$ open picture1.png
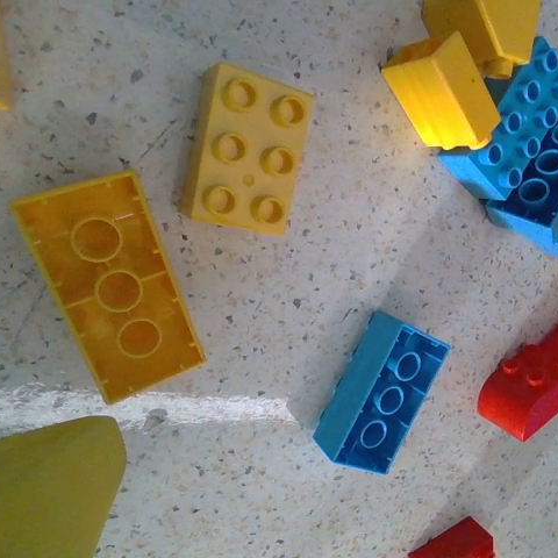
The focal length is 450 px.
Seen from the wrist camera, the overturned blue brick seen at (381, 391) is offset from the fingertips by 0.015 metres right.
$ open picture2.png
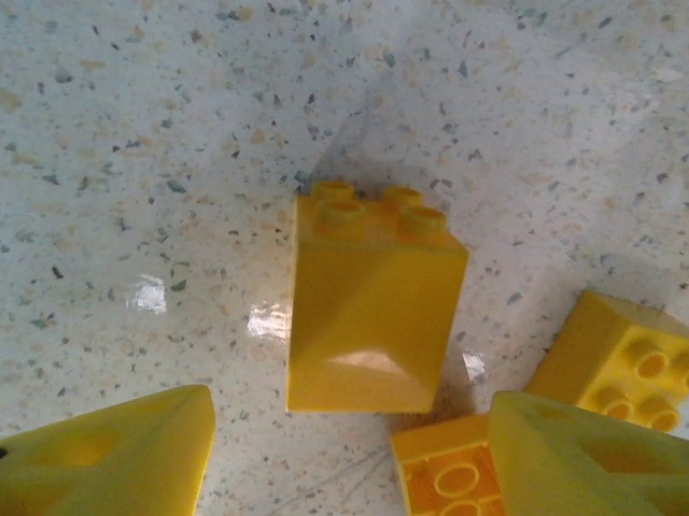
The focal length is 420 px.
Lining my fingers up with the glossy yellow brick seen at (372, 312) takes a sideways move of 0.004 metres right.
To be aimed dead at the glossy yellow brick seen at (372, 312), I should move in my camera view up.
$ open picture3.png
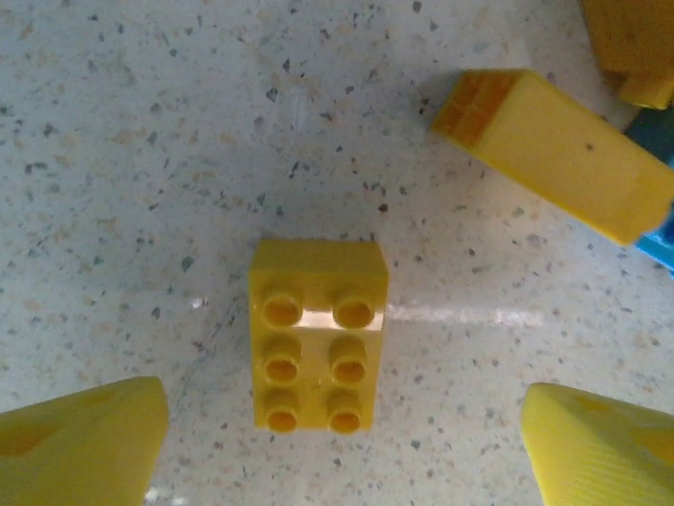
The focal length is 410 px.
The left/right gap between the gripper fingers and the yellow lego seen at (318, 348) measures 0.006 metres left.
